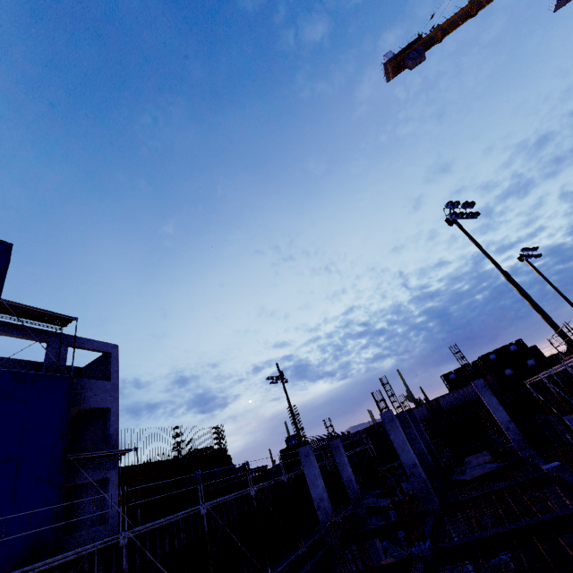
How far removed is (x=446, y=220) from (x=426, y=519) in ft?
60.8

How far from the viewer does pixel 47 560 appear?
8.30 m

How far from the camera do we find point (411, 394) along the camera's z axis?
172 feet

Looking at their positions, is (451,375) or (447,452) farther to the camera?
(451,375)

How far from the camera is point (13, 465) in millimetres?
12336

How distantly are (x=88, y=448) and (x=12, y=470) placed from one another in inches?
182

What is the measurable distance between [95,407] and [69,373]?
5701mm

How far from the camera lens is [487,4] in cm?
4344

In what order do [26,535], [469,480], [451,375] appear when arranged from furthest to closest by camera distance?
[451,375] > [469,480] > [26,535]

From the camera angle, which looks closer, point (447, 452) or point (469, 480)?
point (469, 480)

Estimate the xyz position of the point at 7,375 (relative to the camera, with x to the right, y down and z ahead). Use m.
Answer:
(-13.35, 4.27, 13.72)

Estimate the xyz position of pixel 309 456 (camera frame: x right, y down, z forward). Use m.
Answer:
(1.23, 9.17, 15.49)

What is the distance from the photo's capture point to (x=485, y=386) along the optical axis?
1697 centimetres

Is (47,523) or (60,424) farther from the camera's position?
(60,424)

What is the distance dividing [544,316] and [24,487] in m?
27.2

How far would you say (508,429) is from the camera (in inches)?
622

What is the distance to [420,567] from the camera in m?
7.65

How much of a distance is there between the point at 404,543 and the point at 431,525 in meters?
14.1

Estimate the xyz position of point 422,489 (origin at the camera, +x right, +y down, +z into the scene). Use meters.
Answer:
(6.03, 9.02, 12.74)

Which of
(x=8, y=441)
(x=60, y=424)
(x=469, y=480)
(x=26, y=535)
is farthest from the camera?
(x=469, y=480)

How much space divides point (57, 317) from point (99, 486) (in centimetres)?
1063

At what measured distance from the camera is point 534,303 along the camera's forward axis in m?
16.8

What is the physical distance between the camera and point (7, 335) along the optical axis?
53.3 ft
